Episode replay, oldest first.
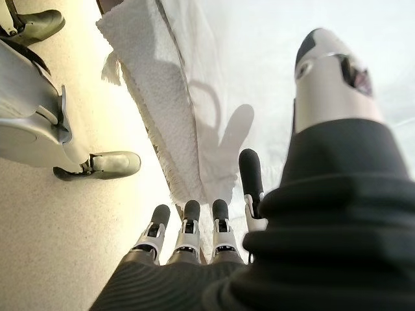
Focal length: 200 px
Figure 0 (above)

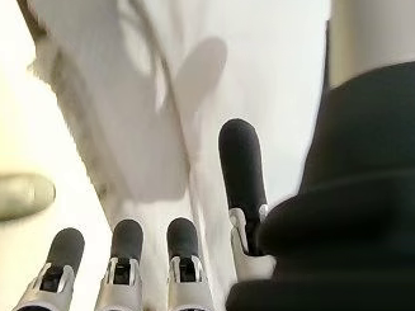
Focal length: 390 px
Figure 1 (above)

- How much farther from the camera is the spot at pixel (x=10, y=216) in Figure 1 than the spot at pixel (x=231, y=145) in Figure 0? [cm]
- 23.9 centimeters
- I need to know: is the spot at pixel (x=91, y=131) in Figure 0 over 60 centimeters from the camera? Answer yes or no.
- no
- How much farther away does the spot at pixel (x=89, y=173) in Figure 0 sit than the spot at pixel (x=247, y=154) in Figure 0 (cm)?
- about 34.5 centimeters
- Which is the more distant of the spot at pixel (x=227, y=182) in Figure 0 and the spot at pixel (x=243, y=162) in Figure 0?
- the spot at pixel (x=227, y=182) in Figure 0
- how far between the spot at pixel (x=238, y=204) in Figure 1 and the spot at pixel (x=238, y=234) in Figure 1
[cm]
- about 0.8 centimeters
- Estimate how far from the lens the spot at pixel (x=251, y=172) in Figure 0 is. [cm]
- about 11.5 centimeters
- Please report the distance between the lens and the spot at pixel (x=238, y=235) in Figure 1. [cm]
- about 11.5 centimeters
